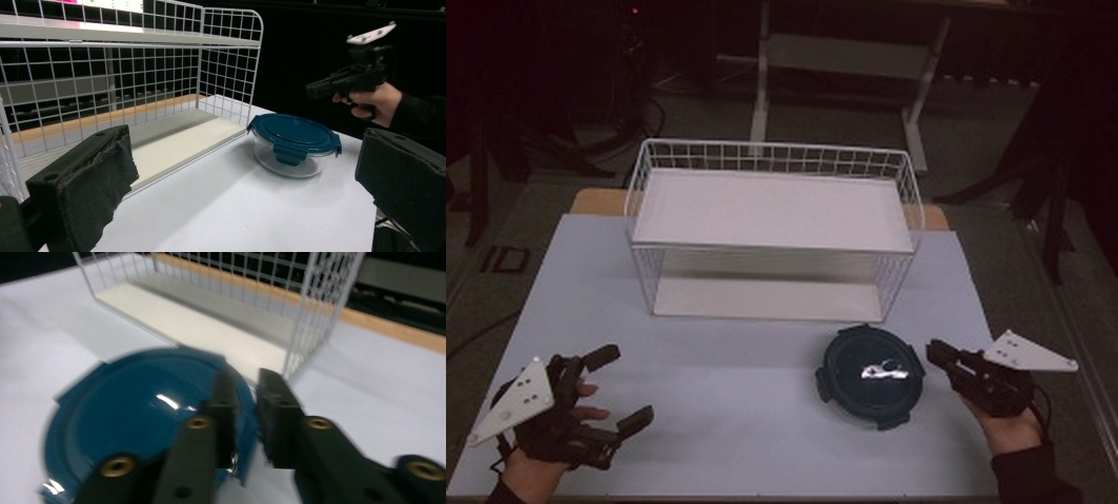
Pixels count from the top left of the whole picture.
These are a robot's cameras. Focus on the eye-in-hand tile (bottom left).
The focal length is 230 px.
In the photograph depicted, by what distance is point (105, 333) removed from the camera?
358mm

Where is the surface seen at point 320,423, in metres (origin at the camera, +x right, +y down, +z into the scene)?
(0.030, 0.014, 0.069)

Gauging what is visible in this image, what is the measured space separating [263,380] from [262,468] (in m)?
0.134

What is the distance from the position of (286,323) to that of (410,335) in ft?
0.655

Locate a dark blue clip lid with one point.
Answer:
(147,425)

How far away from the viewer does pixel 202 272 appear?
20.38 inches

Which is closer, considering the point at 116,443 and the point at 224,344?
the point at 116,443

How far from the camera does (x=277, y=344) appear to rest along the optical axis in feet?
1.027

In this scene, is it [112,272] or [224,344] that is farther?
[112,272]

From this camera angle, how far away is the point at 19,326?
369 millimetres

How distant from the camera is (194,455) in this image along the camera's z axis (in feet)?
0.186

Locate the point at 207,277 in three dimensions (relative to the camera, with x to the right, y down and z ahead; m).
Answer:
(-0.032, -0.217, 0.494)

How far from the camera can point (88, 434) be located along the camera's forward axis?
14.9cm

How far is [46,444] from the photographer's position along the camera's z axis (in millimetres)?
147

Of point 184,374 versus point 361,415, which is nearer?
point 184,374

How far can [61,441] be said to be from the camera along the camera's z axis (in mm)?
148

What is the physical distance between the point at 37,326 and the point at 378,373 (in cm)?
51.7

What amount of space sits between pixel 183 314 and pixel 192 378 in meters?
0.213
